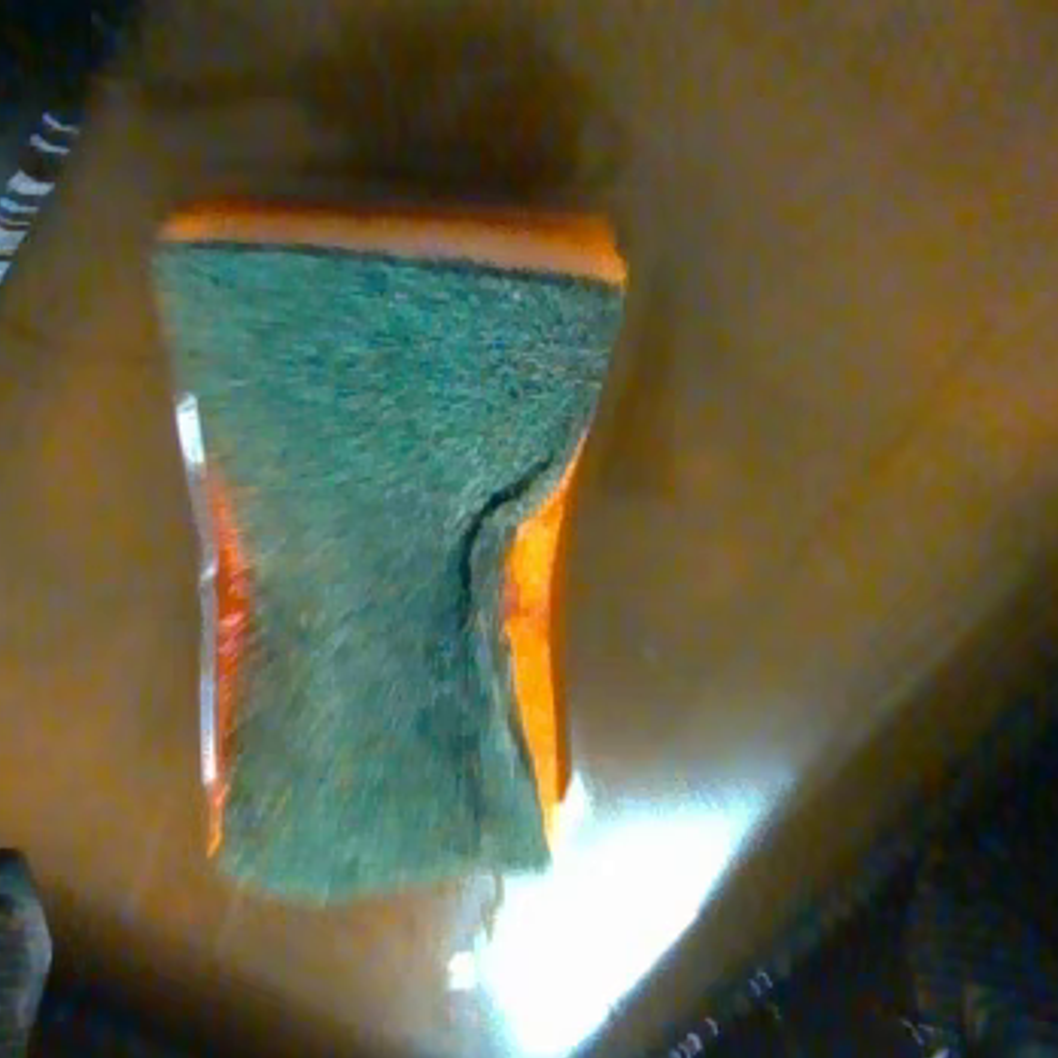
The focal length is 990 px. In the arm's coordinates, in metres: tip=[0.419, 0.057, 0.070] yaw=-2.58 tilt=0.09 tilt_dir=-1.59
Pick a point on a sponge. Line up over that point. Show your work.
Sponge: pixel (390, 579)
Going straight down, the gripper lands at: (461, 657)
Gap right in the image ≈ -0.010 m
Gap up in the image ≈ 0.012 m
Image right, in the arm's axes = (cos(yaw), sin(yaw)) = (cos(-2.58), sin(-2.58)) = (-0.846, -0.533)
Image up, in the arm's axes = (-sin(yaw), cos(yaw)) = (0.533, -0.846)
Move = gap right * image right + gap up * image up = -0.010 * (-0.846, -0.533) + 0.012 * (0.533, -0.846) = (0.015, -0.005) m
New position = tip + move = (0.419, 0.057) + (0.015, -0.005) = (0.434, 0.052) m
Length of the move = sqrt(0.015^2 + (-0.005)^2) = 0.016 m
Already lined up (within 0.02 m)? 0.016 < 0.02, so yes
